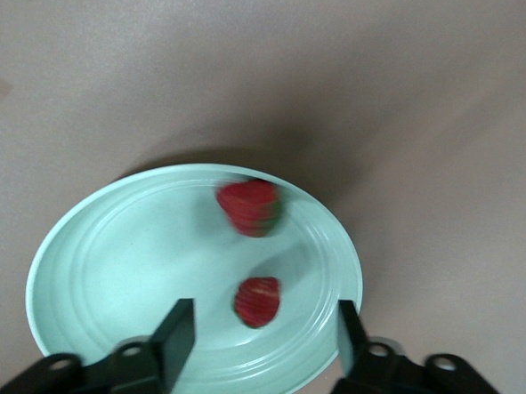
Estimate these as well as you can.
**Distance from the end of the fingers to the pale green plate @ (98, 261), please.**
0.114 metres

